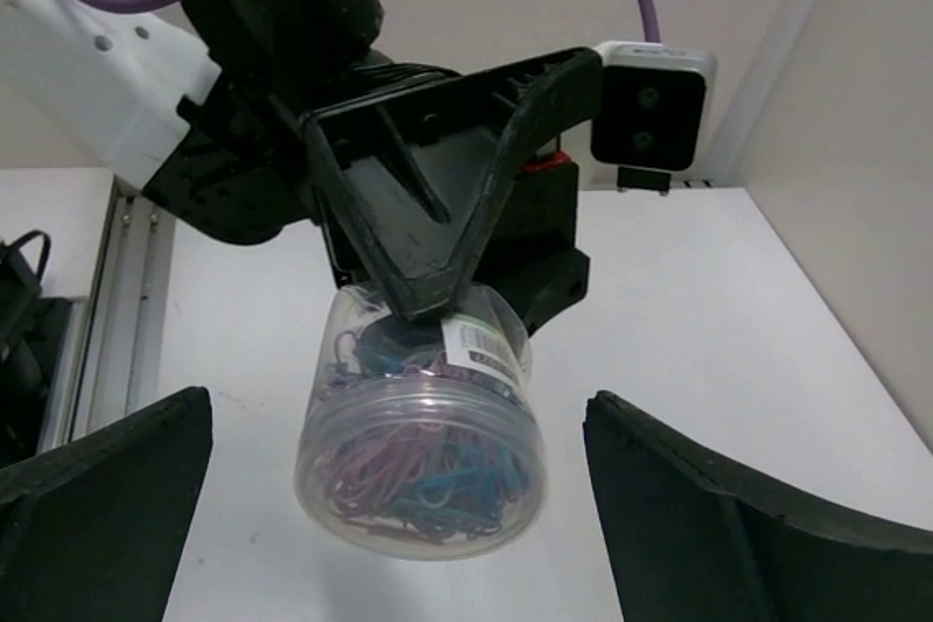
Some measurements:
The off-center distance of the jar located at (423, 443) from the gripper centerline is 0.7 cm right.
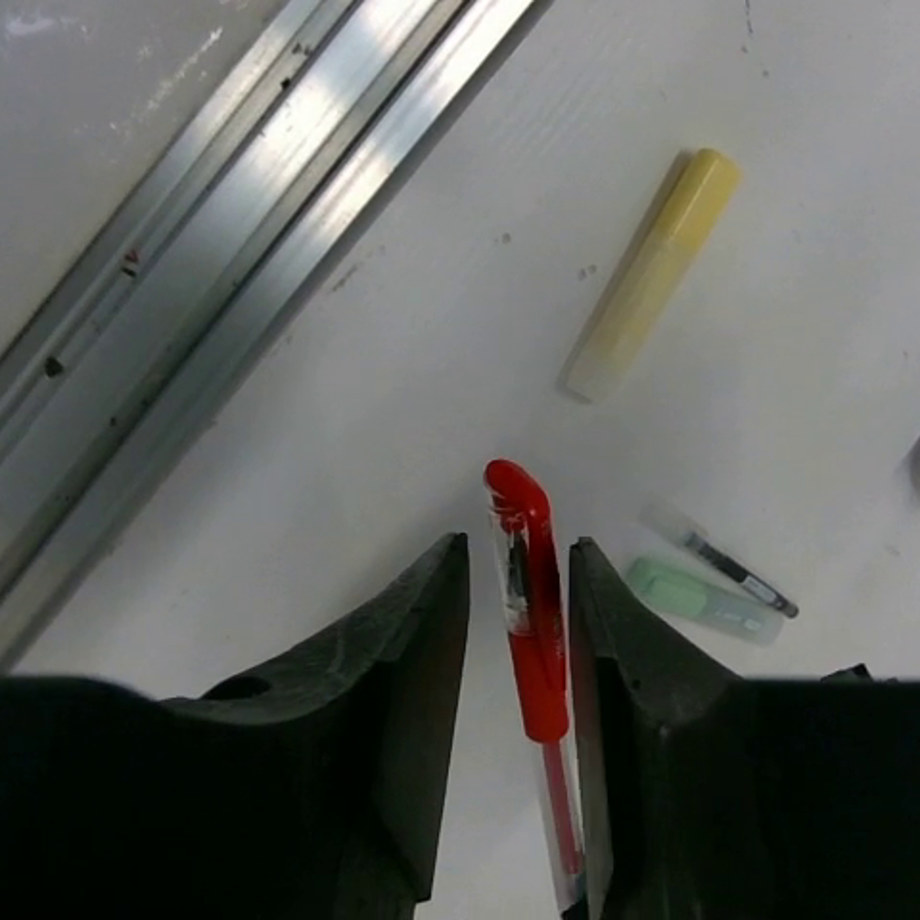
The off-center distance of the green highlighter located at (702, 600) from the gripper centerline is 9.0 cm right.
